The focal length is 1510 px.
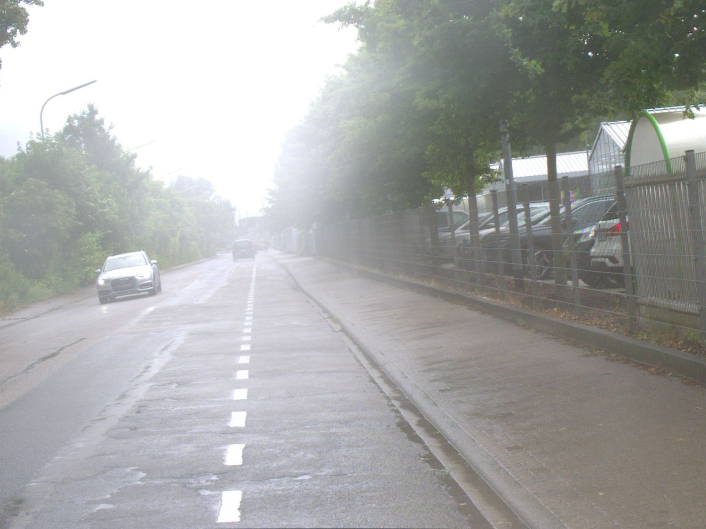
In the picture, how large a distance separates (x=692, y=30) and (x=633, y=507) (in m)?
6.19

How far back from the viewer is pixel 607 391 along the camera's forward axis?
40.9 ft

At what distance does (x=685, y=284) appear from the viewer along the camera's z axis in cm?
1400

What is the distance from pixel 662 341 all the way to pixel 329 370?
4.25 metres

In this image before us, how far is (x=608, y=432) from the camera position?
10.2m

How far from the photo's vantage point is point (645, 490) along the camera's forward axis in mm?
8175

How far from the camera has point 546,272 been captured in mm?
19531

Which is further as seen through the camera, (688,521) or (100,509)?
(100,509)

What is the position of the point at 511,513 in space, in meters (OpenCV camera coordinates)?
(0.86, 1.34, 8.21)

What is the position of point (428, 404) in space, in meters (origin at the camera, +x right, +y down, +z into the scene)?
(0.65, 1.20, 13.04)

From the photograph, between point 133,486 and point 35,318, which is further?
point 35,318

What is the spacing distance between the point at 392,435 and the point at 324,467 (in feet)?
5.77

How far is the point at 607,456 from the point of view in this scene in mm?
9348

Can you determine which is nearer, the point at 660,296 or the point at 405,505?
the point at 405,505

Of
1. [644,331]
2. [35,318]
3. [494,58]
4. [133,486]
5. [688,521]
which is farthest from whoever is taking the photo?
[35,318]

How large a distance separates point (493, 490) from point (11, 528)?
8.95 ft

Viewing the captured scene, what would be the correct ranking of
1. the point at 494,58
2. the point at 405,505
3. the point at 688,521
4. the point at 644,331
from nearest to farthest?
the point at 688,521 < the point at 405,505 < the point at 644,331 < the point at 494,58

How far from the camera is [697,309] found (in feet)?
44.9

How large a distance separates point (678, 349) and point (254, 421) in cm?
369

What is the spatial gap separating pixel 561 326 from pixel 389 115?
37.0 feet

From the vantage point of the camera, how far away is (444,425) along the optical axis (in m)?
11.7

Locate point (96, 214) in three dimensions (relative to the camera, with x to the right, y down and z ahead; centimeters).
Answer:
(-1145, -222, 6728)

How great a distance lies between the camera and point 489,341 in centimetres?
1812
